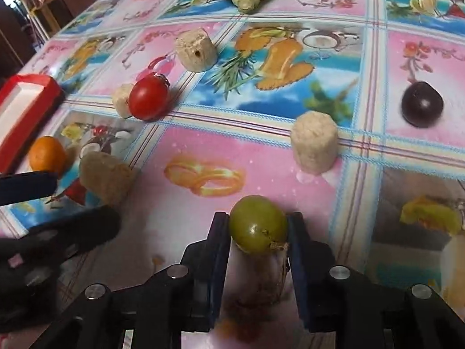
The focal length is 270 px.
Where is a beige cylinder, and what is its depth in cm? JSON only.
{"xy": [315, 131], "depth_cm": 12.7}
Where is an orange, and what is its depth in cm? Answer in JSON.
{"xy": [48, 156], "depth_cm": 16.9}
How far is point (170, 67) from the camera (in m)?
0.236
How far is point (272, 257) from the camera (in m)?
0.123
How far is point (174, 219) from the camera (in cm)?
14.4
